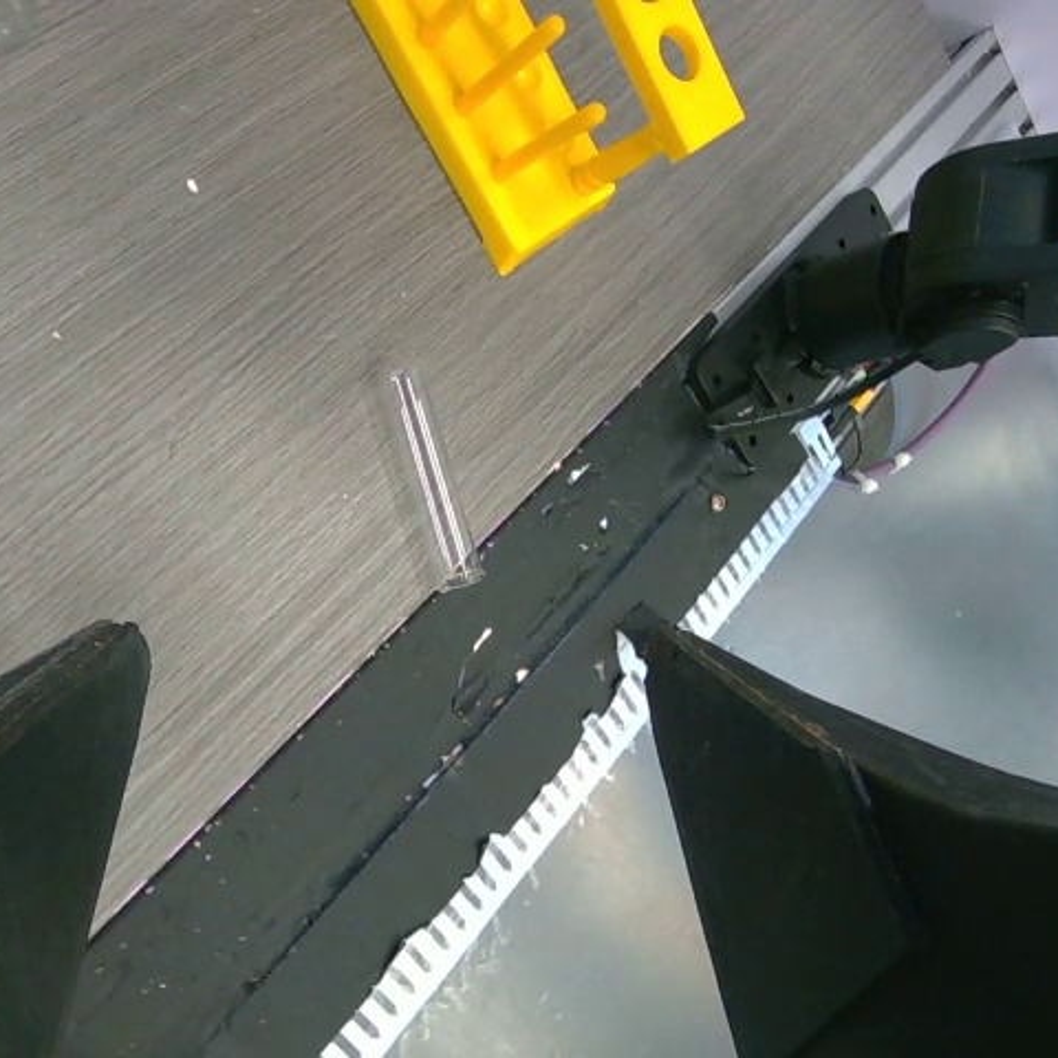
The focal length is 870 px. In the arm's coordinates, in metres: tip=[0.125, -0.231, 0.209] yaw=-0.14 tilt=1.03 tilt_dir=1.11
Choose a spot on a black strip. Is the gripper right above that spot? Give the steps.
Black strip: at (239, 957)
Spot straight below the gripper: (155, 619)
Error right in the image ≈ 0.034 m
Error up in the image ≈ -0.131 m
Image right, in the arm's axes = (cos(yaw), sin(yaw)) = (cos(-0.14), sin(-0.14)) = (0.990, -0.140)
Image up, in the arm's axes = (-sin(yaw), cos(yaw)) = (0.140, 0.990)
Move = error right · image right + error up · image up = 0.034 · (0.990, -0.140) + (-0.131) · (0.140, 0.990) = (0.015, -0.134) m
Goal = tip + move = (0.125, -0.231) + (0.015, -0.134) = (0.140, -0.365) m
Length of the move = √(0.015² + (-0.134)²) = 0.135 m
Lined up (within 0.02 m)? 0.135 ≥ 0.02, so no
